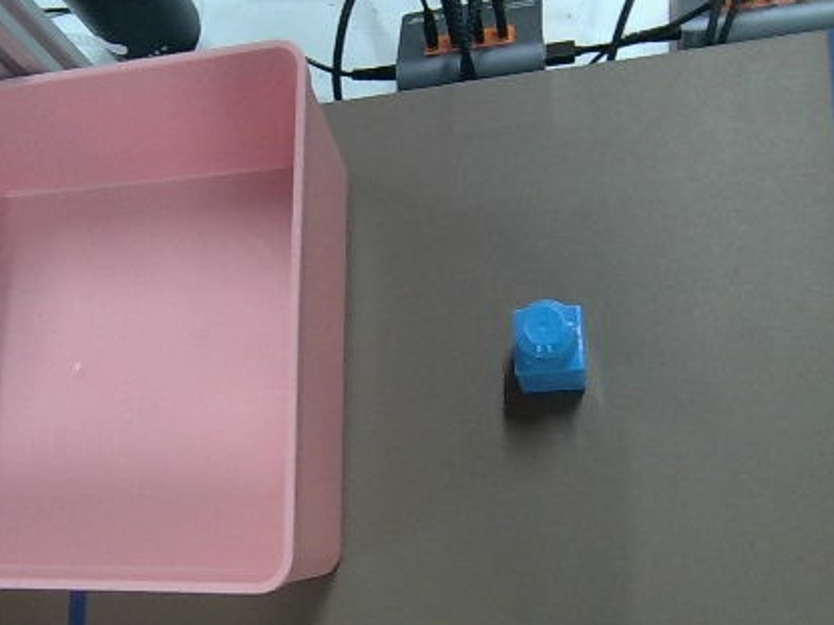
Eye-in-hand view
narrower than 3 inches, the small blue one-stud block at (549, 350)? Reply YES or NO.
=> YES.
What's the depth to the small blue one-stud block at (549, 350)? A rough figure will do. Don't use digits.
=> Sixteen inches.
